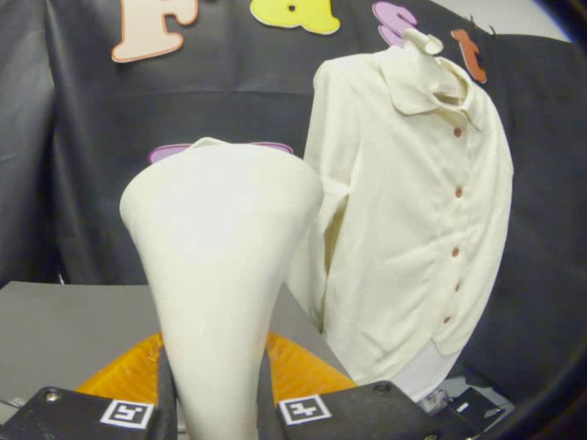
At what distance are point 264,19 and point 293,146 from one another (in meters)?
0.36

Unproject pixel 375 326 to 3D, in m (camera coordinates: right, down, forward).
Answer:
(0.124, 0.167, 0.364)

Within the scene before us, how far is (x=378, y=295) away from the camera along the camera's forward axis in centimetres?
35.1

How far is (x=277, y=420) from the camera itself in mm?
62

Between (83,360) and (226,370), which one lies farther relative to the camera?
(83,360)

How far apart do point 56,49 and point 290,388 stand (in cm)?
75.0

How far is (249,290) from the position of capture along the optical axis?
4.05 inches

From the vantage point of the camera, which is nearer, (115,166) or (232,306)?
(232,306)

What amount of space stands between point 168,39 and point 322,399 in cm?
67.1

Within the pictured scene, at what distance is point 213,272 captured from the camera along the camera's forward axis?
0.10m

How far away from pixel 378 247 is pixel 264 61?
496 mm

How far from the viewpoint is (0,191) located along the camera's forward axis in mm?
301

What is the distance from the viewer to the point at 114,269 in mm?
568

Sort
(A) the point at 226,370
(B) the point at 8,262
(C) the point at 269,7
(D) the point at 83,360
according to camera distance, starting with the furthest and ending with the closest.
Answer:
(C) the point at 269,7, (B) the point at 8,262, (D) the point at 83,360, (A) the point at 226,370

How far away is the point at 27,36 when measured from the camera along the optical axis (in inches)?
10.58

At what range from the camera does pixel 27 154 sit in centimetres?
34.3

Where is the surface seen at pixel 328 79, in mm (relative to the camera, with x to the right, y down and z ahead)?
(53, -193, 306)

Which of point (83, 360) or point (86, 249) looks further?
point (86, 249)

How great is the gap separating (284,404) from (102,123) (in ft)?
2.05

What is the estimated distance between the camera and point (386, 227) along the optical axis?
33.2 cm

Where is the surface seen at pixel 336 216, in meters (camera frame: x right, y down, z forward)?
(0.049, -0.004, 0.316)

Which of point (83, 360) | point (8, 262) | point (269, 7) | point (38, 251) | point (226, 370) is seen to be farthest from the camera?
point (269, 7)

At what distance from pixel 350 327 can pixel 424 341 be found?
0.18 m
